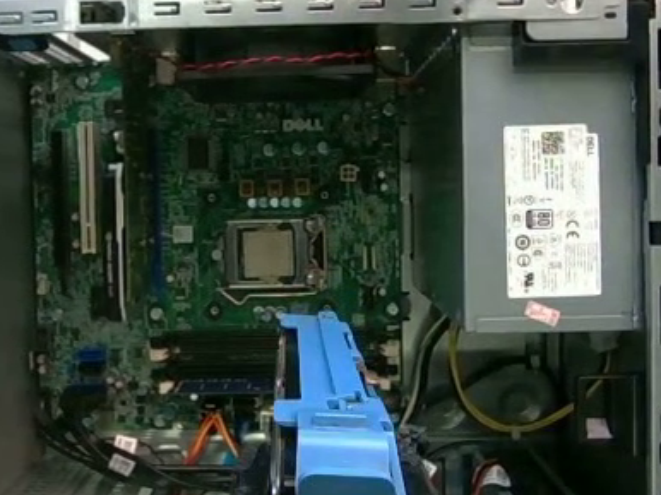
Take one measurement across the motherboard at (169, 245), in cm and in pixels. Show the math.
Physical size ≈ 24.2 cm
Edge pixels: (36, 248), (400, 241)
Apparent size = √((400 − 36)² + (248 − 241)²) = 364 px
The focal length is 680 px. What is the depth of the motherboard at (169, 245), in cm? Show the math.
Distance = focal length × physical size ÷ apparent size = 680 × 24.2 ÷ 364 = 45.2 cm
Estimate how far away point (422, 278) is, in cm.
42.5
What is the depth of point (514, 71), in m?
0.30
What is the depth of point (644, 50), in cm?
29.4
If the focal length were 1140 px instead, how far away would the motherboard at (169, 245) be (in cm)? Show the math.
Distance = focal length × physical size ÷ apparent size = 1140 × 24.2 ÷ 364 = 75.8 cm
